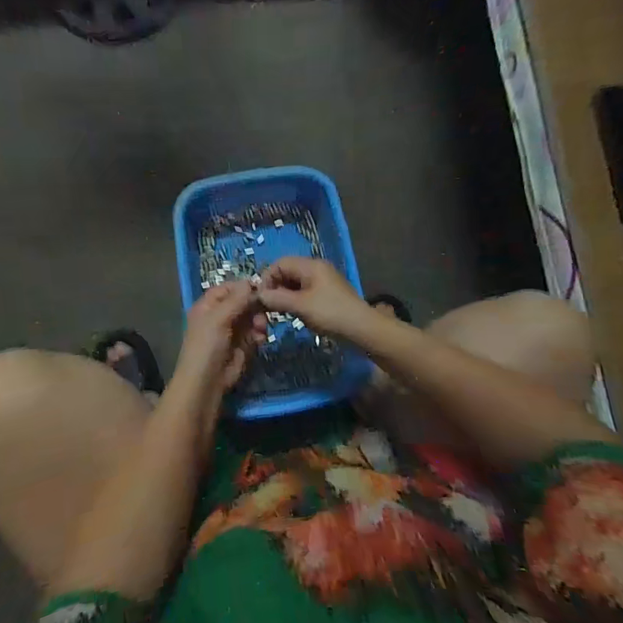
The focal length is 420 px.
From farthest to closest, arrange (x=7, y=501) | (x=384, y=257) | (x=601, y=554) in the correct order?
(x=384, y=257)
(x=7, y=501)
(x=601, y=554)

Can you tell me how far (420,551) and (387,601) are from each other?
0.04 m

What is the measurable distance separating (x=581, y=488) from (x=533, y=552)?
5.6 cm

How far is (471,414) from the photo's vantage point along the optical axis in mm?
414

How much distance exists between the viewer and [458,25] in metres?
0.61

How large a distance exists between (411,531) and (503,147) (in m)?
0.48

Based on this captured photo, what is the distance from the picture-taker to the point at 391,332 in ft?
1.37

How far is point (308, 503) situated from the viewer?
0.41 meters

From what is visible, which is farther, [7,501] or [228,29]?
[228,29]

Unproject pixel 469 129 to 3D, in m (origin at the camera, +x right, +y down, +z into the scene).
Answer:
(0.220, -0.257, 0.604)

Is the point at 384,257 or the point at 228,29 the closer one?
the point at 384,257

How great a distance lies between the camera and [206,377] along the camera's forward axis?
0.40 m

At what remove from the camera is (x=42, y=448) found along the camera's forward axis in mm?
329

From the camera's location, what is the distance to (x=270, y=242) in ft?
1.87

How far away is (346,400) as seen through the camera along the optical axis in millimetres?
546

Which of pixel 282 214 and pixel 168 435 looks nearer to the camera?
pixel 168 435

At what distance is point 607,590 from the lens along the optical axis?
26.0 centimetres

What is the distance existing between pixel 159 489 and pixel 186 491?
0.96 inches

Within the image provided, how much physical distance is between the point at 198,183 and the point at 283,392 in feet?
0.92

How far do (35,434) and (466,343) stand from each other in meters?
0.48

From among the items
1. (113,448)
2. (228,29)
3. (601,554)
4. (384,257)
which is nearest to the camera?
(601,554)

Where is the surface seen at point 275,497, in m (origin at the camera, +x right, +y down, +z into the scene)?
(-0.039, 0.187, 0.436)

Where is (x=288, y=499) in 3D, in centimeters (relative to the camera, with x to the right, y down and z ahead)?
(-2.5, 18.4, 42.6)
